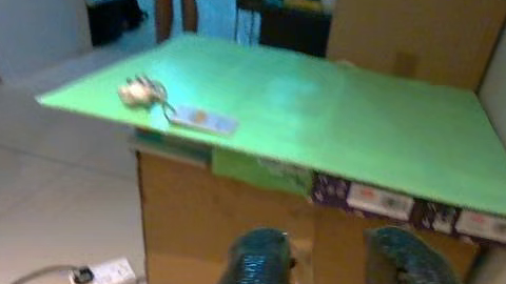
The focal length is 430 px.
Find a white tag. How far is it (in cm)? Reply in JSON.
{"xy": [366, 198], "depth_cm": 48.4}
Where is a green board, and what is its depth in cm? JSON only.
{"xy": [417, 139], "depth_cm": 59.8}
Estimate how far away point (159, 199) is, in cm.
63.9
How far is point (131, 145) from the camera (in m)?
0.553
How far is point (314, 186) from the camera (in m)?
0.493
